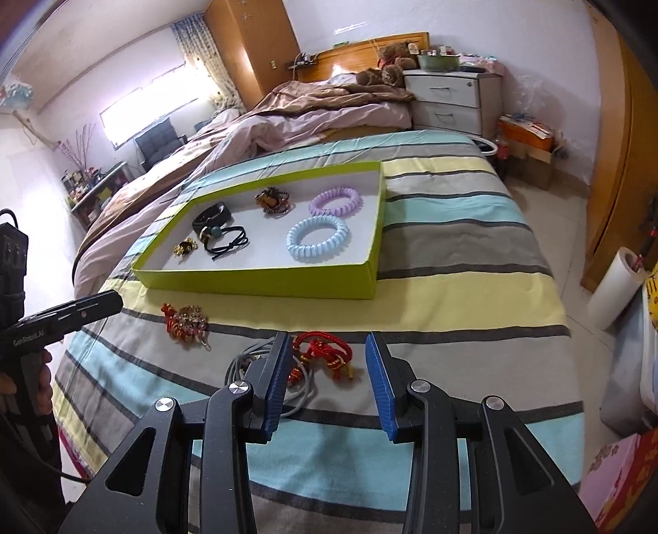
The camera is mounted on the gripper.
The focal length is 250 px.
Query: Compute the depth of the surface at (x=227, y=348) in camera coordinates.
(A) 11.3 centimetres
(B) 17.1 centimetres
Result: B
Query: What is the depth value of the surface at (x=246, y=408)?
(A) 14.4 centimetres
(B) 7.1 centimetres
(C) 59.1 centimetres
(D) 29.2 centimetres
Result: B
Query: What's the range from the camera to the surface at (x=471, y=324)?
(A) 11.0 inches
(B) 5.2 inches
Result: B
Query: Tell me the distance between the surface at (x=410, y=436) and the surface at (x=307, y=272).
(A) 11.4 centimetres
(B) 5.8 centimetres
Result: A
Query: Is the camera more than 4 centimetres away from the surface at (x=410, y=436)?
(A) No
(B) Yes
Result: B
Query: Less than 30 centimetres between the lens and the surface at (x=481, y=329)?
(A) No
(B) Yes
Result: B
